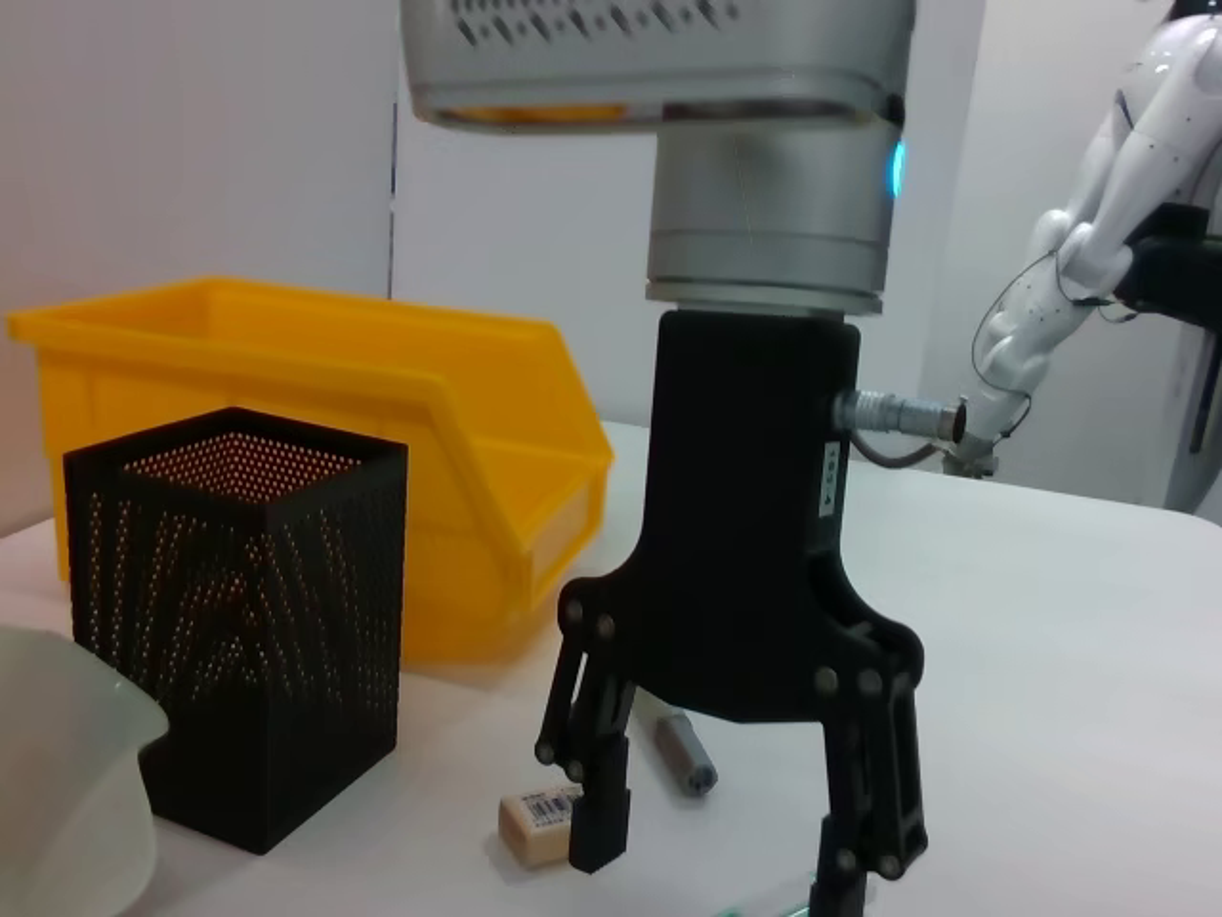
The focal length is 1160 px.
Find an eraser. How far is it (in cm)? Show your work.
Position in the image: (541, 818)
Edges: (539, 791), (539, 868)
Size in the image = 868 − 791 = 77 px
True size ≈ 2.3 cm
Depth = focal length × true size ÷ size in the image = 1160 × 2.3 ÷ 77 = 34.6 cm
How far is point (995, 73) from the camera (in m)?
2.214
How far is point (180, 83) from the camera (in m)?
0.621
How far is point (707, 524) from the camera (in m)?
0.250
